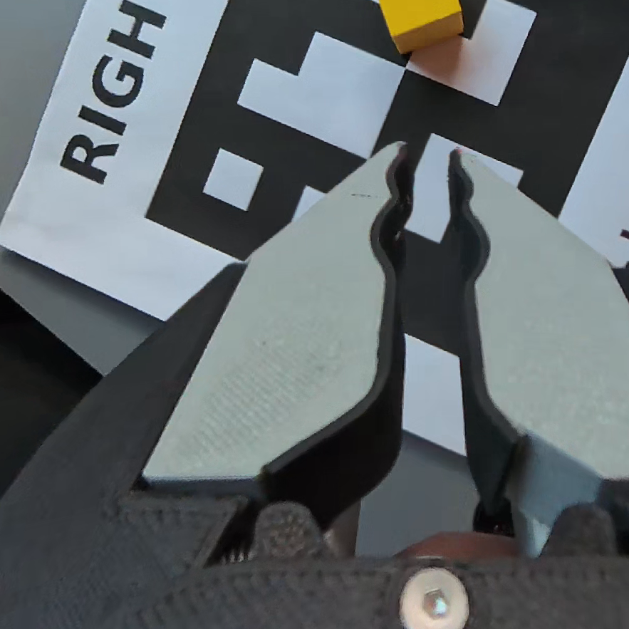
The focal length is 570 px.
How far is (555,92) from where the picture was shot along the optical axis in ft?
0.617

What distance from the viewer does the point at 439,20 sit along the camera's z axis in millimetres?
174

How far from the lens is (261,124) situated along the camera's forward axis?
22.4 cm

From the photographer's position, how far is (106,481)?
7.4 cm

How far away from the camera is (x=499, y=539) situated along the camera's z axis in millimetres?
227

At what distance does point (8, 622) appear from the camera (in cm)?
6.5

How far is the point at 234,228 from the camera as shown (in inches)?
9.30
